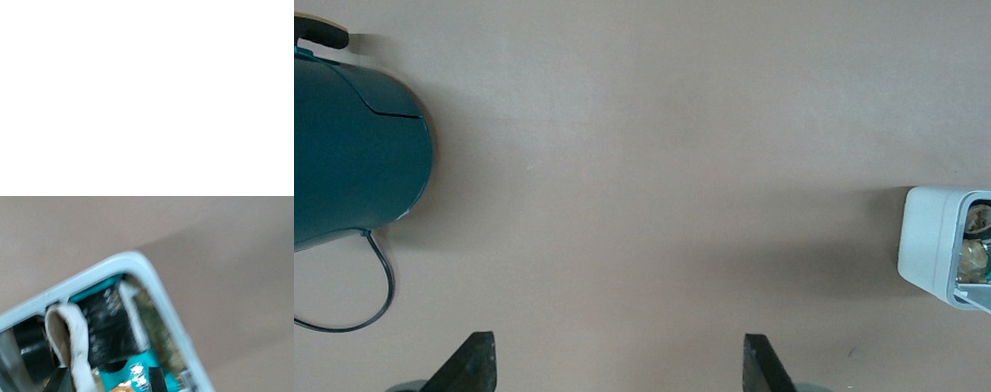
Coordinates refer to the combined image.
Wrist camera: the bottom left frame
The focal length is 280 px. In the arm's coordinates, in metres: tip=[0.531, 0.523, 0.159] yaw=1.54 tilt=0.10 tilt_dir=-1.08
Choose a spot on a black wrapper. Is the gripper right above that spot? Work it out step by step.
Black wrapper: pixel (110, 322)
Where the gripper would land: (114, 357)
Gap right in the image ~ -0.004 m
Gap up in the image ~ 0.025 m
Image right, in the arm's axes = (cos(yaw), sin(yaw)) = (cos(1.54), sin(1.54)) = (0.031, 1.000)
Image up, in the arm's axes = (-sin(yaw), cos(yaw)) = (-1.000, 0.031)
Move = gap right * image right + gap up * image up = -0.004 * (0.031, 1.000) + 0.025 * (-1.000, 0.031) = (-0.025, -0.003) m
Goal = tip + move = (0.531, 0.523) + (-0.025, -0.003) = (0.506, 0.520) m
Distance to move = sqrt((-0.025)**2 + (-0.003)**2) = 0.025 m
Lined up (within 0.02 m)? 0.025 >= 0.02, so no
